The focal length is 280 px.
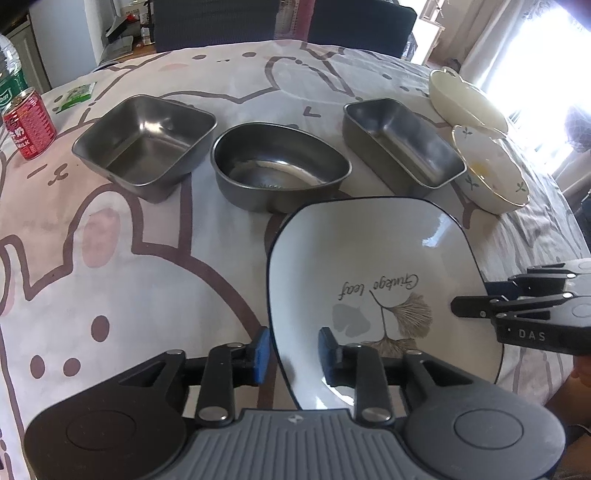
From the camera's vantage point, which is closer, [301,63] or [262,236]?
[262,236]

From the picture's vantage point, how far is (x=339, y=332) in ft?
0.657

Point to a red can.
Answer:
(29, 125)

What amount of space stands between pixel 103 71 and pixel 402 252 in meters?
0.589

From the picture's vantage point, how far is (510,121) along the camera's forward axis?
48.8 centimetres

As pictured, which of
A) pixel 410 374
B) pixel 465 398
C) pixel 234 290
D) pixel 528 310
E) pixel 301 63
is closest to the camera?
pixel 465 398

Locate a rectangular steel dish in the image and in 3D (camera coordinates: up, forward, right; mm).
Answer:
(402, 144), at (164, 316, 141)

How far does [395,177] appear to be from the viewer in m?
0.255

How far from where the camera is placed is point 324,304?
0.645 feet

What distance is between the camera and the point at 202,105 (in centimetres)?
29.6

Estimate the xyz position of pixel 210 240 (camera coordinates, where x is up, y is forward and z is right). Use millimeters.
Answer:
(24, 224, -70)

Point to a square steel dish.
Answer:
(144,140)

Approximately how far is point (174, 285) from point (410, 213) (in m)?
0.199

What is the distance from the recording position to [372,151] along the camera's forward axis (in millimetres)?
260

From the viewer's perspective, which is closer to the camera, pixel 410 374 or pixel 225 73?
pixel 410 374

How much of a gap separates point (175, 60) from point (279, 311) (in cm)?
47.3

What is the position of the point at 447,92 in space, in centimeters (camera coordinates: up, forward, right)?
(34.5, 39.2, 29.7)

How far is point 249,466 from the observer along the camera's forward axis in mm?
44

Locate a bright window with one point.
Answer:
(535,55)

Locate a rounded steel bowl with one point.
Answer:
[277, 166]

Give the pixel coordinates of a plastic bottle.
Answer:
[9,70]

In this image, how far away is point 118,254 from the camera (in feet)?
0.673

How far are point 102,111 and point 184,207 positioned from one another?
24.9 cm
